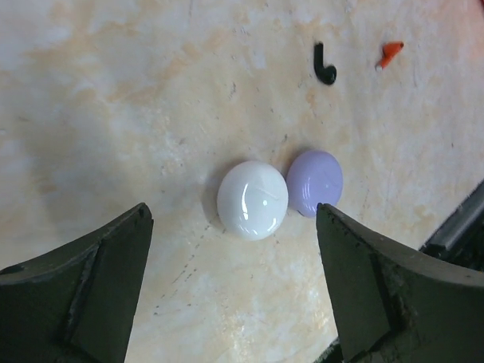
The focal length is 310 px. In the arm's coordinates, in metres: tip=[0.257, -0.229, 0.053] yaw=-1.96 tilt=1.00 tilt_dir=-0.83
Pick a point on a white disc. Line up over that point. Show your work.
White disc: at (252, 199)
Where the gripper would land: (195, 204)
Offset right in the picture ≈ 0.027 m
Offset up in the picture ≈ 0.002 m
Picture right, in the arm's axes = (cos(yaw), sin(yaw)) = (cos(-1.96), sin(-1.96)) = (-0.379, -0.925)
Picture up, in the arm's axes = (-sin(yaw), cos(yaw)) = (0.925, -0.379)
Move = offset right · picture right + offset up · picture up = 0.027 · (-0.379, -0.925) + 0.002 · (0.925, -0.379) = (-0.008, -0.026) m
Goal = tip + move = (0.257, -0.229) + (-0.008, -0.026) = (0.249, -0.255) m
Length of the move = √((-0.008)² + (-0.026)²) = 0.027 m
Lined up already (within 0.02 m)? 0.027 ≥ 0.02, so no
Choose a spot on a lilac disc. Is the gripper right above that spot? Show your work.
Lilac disc: at (316, 182)
Where the gripper would land: (195, 204)
Offset right in the picture ≈ 0.083 m
Offset up in the picture ≈ 0.011 m
Picture right, in the arm's axes = (cos(yaw), sin(yaw)) = (cos(-1.96), sin(-1.96)) = (-0.379, -0.925)
Picture up, in the arm's axes = (-sin(yaw), cos(yaw)) = (0.925, -0.379)
Move = offset right · picture right + offset up · picture up = 0.083 · (-0.379, -0.925) + 0.011 · (0.925, -0.379) = (-0.021, -0.081) m
Goal = tip + move = (0.257, -0.229) + (-0.021, -0.081) = (0.236, -0.310) m
Length of the move = √((-0.021)² + (-0.081)²) = 0.084 m
Lined up (within 0.02 m)? 0.084 ≥ 0.02, so no
